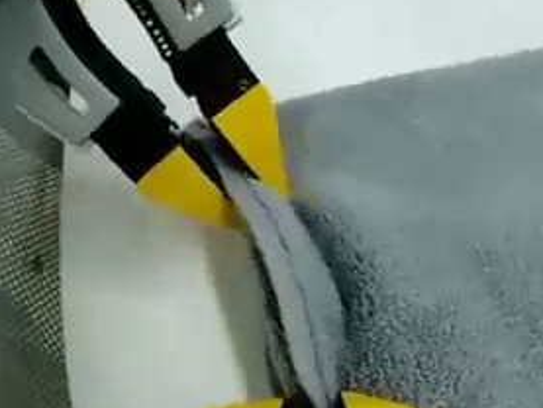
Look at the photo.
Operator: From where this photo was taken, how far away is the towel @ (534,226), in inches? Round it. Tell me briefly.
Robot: Its depth is about 5 inches.
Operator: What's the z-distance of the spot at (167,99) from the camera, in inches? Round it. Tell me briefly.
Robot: I'd say 9 inches.
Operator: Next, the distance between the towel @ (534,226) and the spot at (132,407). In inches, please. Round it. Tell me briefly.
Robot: Looks like 7 inches.
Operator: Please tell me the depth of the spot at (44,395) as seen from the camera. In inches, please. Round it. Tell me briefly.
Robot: The camera is 5 inches from the spot at (44,395).
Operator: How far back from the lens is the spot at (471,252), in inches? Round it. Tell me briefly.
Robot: Its depth is about 5 inches.
